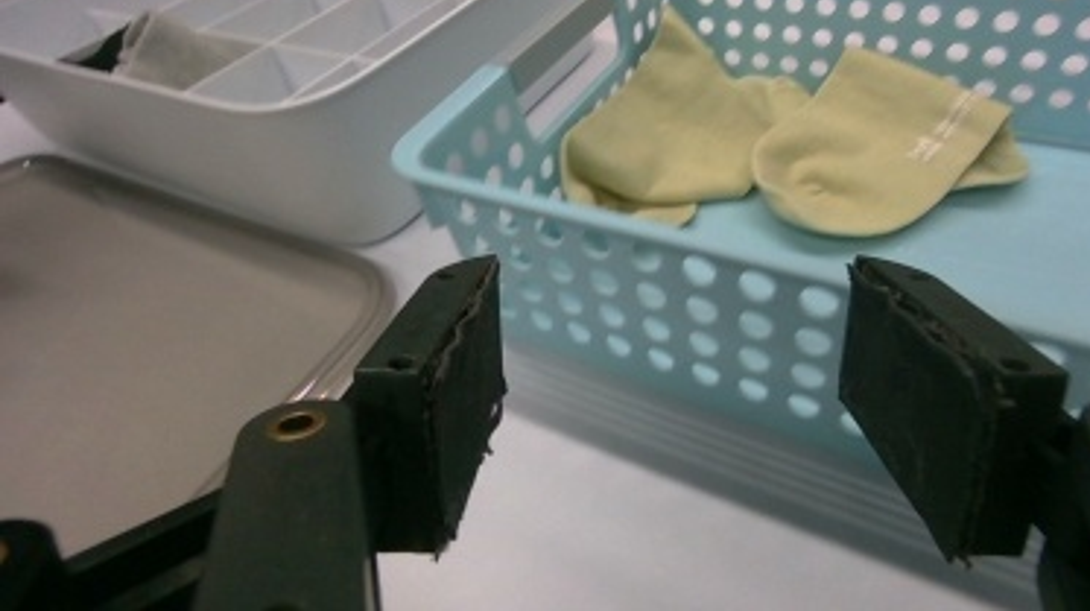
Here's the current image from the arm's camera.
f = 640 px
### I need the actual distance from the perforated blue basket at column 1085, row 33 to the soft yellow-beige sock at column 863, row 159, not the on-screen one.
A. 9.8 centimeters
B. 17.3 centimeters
A

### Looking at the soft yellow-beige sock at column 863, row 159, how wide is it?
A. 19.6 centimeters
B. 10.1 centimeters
B

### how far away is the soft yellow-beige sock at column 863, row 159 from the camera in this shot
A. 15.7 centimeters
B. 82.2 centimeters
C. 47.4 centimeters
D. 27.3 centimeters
D

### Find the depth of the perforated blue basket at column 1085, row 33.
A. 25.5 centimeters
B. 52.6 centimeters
A

